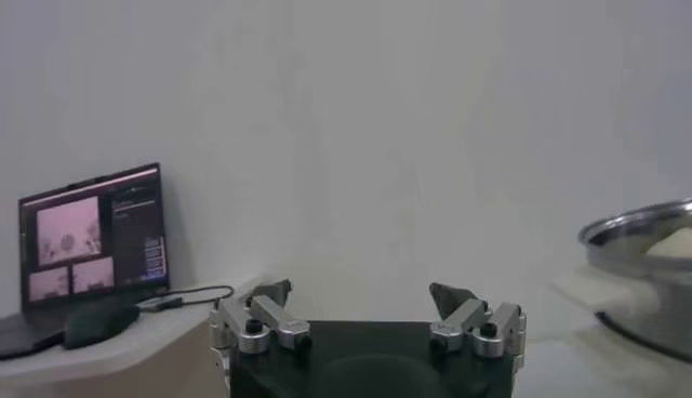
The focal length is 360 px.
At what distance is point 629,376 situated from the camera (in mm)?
278

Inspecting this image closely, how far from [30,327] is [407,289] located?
0.601 metres

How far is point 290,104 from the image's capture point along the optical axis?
67.7 centimetres

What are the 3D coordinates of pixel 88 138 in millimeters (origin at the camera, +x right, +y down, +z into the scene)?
(-567, -134, 770)

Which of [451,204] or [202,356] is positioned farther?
[202,356]

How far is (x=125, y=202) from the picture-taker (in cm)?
71.1

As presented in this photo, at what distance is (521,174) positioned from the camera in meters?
0.594

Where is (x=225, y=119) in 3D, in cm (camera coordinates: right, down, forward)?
(-24.3, -16.0, 70.4)

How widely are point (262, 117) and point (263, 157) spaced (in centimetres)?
7.7

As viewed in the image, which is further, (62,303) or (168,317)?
(62,303)

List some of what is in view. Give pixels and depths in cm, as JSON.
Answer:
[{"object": "laptop", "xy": [92, 231], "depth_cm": 72.3}]

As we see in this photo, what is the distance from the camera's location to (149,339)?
0.398 metres

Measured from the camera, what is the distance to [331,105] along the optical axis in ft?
2.168

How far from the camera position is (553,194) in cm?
58.4

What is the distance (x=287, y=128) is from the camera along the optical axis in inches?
26.73

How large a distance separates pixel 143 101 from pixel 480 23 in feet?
2.223

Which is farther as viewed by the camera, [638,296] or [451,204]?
[451,204]

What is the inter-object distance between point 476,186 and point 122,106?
73.6cm
